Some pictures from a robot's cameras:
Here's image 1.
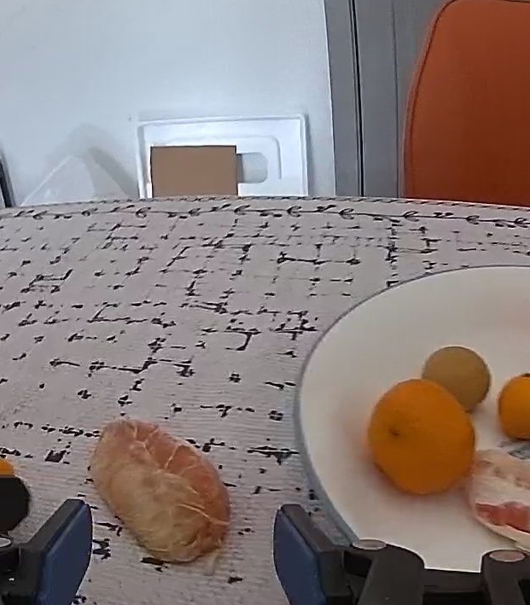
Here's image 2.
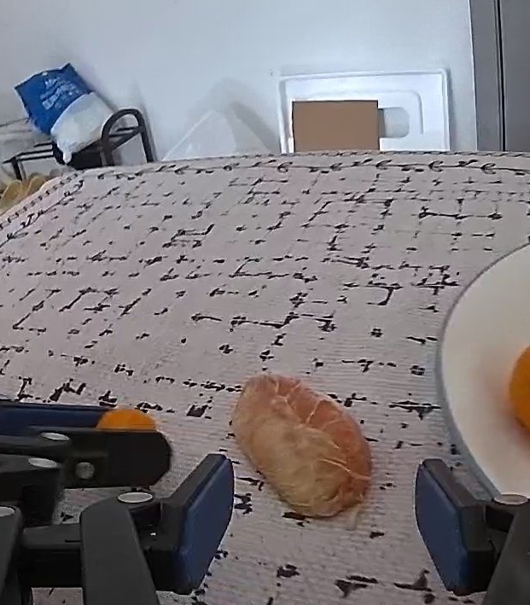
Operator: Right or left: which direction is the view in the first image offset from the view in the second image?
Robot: right
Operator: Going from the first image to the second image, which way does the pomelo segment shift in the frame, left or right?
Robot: right
